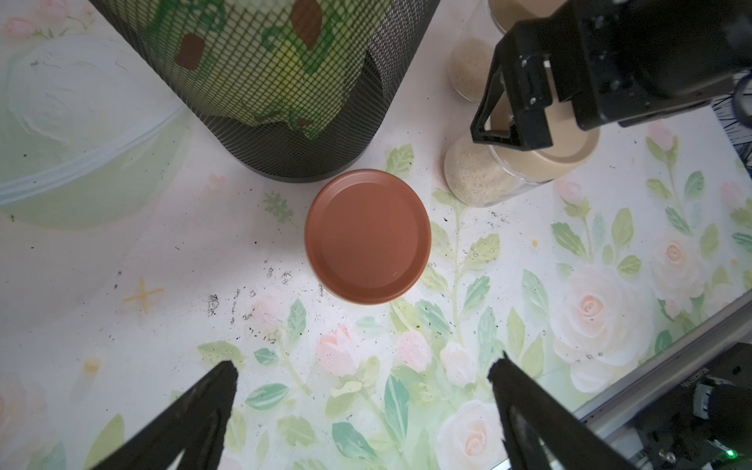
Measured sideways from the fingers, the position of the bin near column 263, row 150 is 8.8 centimetres to the left.
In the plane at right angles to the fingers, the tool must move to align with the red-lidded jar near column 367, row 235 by 0.0 centimetres to the left and 1.0 centimetres up.
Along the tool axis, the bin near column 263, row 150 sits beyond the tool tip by 16.6 centimetres.
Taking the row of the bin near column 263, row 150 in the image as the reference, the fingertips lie below it.
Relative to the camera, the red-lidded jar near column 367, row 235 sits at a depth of 16.4 centimetres.
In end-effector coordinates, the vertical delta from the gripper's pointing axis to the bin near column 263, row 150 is 4.1 centimetres up.
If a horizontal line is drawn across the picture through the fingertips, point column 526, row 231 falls above it.
